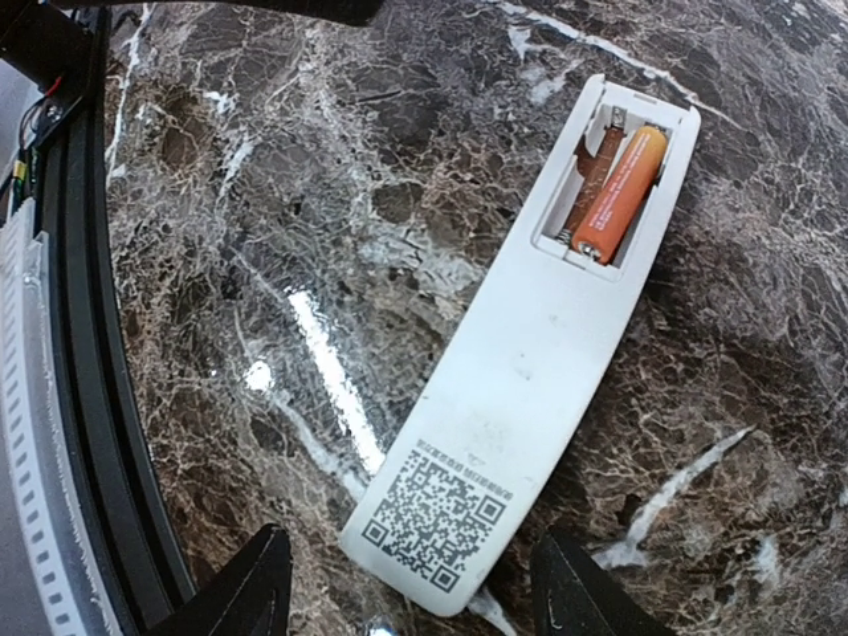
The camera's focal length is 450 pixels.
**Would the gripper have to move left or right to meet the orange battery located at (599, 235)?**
Right.

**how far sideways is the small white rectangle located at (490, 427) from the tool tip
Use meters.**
0.017 meters right.

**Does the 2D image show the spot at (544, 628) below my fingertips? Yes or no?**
Yes.

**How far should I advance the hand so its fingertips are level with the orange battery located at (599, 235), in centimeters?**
3.5 centimeters.

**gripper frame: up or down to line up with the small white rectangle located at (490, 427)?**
Up.

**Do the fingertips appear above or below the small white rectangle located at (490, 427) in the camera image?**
Below.

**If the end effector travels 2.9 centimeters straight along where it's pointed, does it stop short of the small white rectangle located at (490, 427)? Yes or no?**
No.

